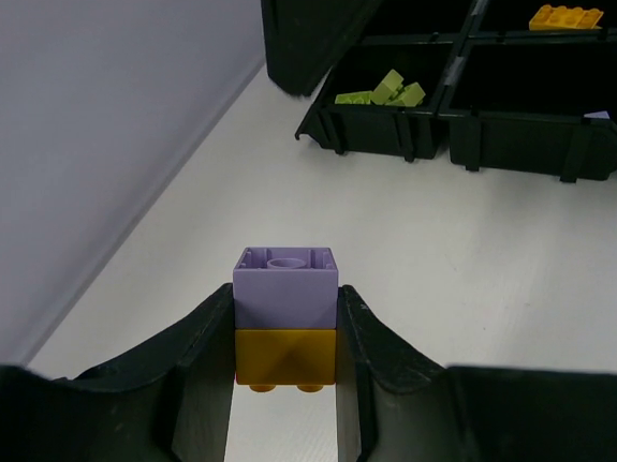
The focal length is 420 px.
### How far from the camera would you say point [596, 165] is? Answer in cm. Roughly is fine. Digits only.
39

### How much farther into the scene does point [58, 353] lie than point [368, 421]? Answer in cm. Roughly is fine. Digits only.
42

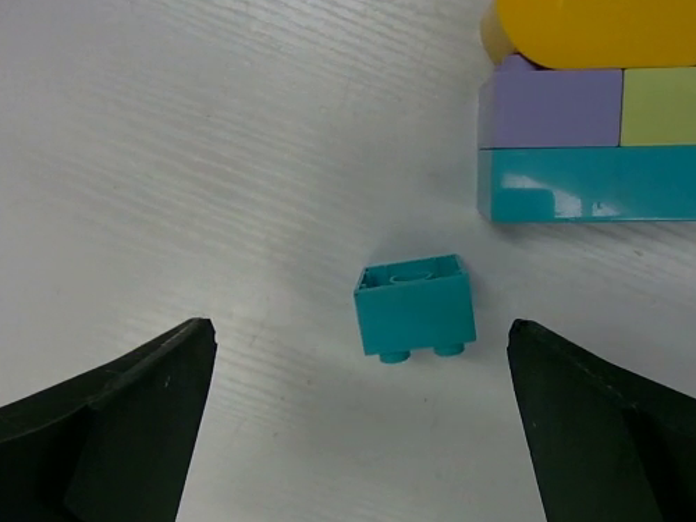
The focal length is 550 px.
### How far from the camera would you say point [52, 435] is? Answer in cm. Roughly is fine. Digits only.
8

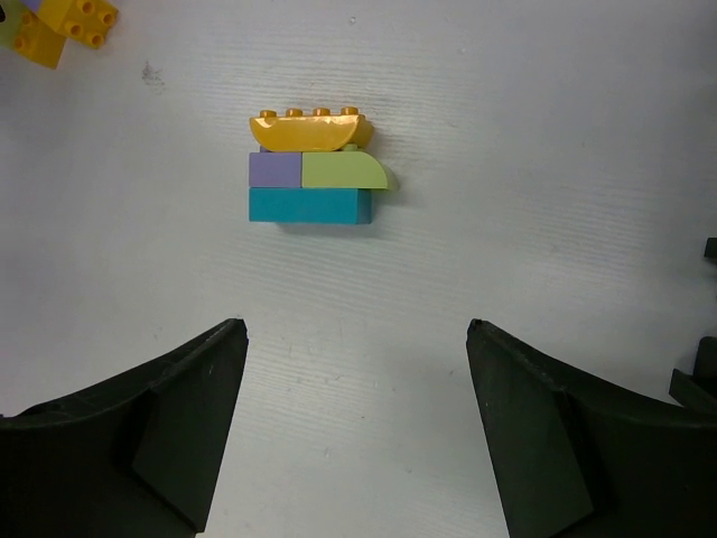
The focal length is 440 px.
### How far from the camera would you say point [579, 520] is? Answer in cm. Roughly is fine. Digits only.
7

